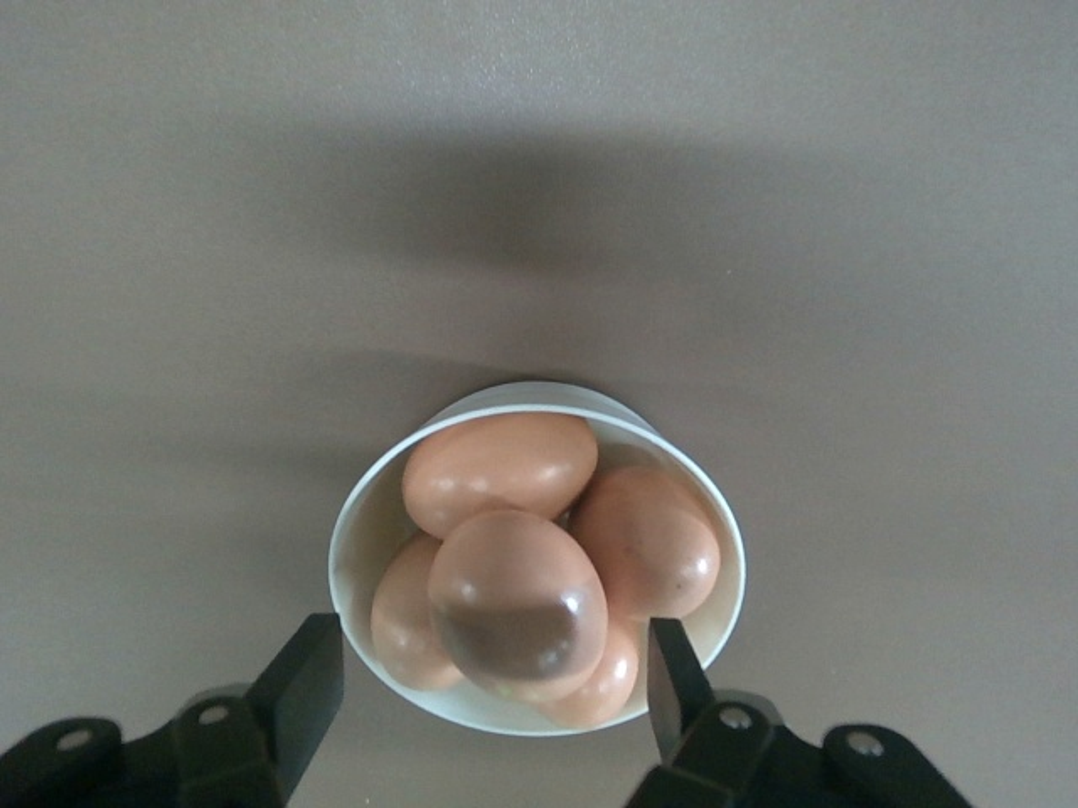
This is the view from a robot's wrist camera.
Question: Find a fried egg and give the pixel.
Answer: not found

Question: What gripper opening do I need for the top egg seen at x=512, y=603?
Answer: 1.6 in

